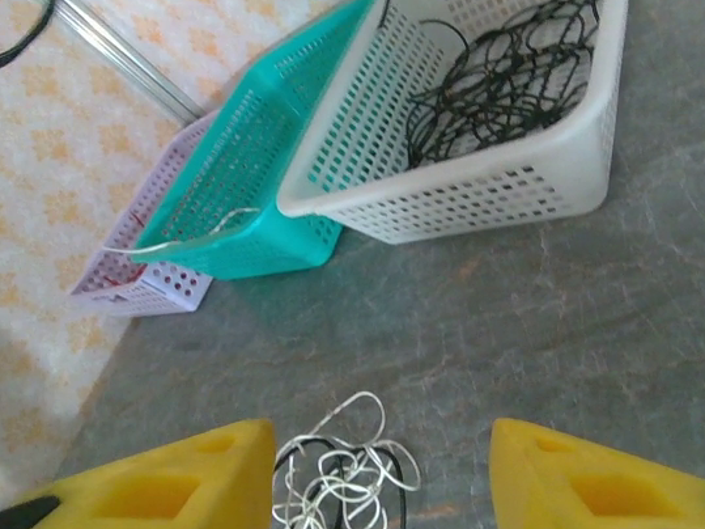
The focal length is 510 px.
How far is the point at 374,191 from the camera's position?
0.32 metres

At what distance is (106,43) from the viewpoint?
81.9 centimetres

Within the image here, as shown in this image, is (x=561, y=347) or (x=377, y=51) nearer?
(x=561, y=347)

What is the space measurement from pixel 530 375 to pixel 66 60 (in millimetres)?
829

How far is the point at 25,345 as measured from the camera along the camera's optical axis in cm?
72.5

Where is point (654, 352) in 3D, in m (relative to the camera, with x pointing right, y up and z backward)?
(0.160, -0.047, -0.261)

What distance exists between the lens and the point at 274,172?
70.8 centimetres

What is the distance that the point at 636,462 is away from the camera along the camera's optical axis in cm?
7.1

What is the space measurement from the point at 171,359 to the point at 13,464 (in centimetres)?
29.0

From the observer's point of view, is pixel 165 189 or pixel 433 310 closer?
pixel 433 310

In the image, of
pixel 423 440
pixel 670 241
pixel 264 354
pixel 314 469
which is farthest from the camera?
pixel 264 354

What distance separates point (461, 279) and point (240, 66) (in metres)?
0.58

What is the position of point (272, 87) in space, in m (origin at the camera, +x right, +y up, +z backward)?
(-0.114, 0.253, -0.731)

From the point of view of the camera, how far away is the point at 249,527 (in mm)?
79

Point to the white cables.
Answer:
[331,491]

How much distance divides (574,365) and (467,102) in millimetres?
291

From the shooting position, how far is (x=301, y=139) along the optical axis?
1.483 feet

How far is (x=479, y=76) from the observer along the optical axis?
505 millimetres
